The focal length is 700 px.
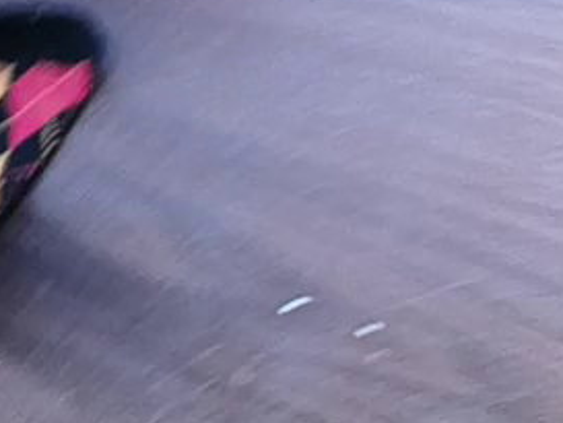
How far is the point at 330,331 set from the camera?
0.180 meters

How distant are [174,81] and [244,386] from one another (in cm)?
13.0

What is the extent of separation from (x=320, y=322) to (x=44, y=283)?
0.087m

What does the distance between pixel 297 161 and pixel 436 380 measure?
85 millimetres

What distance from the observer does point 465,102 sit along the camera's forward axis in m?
0.224

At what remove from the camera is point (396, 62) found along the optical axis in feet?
0.796

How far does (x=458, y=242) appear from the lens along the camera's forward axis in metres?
0.190

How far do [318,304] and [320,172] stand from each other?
4.7 centimetres

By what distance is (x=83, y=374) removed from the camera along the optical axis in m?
0.182

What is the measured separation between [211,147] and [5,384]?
102 mm

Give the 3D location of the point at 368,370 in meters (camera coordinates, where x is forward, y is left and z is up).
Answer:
(0.170, -0.022, -0.039)

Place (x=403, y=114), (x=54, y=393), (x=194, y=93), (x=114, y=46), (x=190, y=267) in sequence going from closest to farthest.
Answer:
(x=54, y=393), (x=190, y=267), (x=403, y=114), (x=194, y=93), (x=114, y=46)

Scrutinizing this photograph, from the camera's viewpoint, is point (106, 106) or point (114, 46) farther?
point (114, 46)

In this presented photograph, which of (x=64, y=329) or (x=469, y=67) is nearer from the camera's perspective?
(x=64, y=329)

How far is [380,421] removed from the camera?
16.1 centimetres

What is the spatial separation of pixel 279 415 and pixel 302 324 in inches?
1.02

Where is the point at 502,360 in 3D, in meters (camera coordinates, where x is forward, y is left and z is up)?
(0.165, -0.055, -0.036)

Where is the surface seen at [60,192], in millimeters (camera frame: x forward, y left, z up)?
(230, 75, 6)

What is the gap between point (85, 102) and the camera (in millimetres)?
261

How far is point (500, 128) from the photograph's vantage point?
214 mm

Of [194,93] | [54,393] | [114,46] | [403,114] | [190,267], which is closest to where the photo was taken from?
[54,393]

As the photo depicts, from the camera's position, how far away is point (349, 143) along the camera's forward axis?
22.1 centimetres

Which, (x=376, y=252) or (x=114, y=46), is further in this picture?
(x=114, y=46)
